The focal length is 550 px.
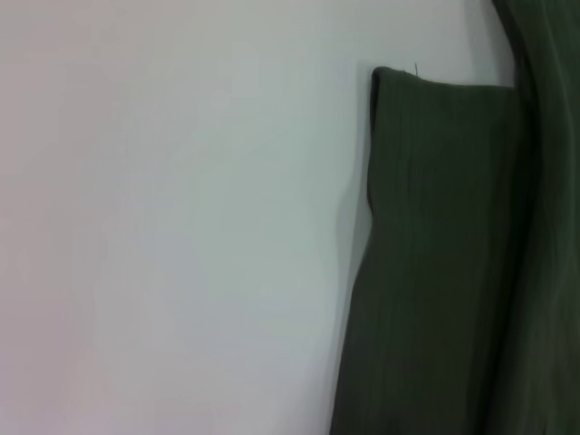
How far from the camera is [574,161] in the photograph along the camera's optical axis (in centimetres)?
25.7

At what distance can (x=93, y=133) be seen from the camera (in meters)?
0.187

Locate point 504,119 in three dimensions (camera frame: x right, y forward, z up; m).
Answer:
(0.106, 0.268, 0.049)

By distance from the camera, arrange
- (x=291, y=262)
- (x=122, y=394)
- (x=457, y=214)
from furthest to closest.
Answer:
(x=457, y=214), (x=291, y=262), (x=122, y=394)

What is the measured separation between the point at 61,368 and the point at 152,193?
0.205ft

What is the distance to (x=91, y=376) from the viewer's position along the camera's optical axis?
0.169 meters

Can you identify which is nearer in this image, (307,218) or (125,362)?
(125,362)

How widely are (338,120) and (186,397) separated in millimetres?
124

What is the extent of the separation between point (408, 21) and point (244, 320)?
162 millimetres

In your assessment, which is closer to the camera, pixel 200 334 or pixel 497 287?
pixel 200 334

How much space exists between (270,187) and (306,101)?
0.042 meters

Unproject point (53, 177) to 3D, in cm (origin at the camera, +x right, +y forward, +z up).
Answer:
(-7.4, 17.8, 1.4)

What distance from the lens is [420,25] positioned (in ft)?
0.861

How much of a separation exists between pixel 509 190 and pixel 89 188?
185mm

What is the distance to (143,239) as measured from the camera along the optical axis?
0.608 ft

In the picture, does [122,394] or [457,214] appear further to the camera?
[457,214]

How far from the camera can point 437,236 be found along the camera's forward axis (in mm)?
235

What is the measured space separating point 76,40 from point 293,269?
111 millimetres

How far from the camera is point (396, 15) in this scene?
0.846ft

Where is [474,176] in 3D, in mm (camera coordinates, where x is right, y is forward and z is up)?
(86, 252, 20)

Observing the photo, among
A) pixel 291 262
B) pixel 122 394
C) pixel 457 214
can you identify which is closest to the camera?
pixel 122 394

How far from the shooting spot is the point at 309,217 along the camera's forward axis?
0.213 metres

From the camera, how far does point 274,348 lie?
19.4cm
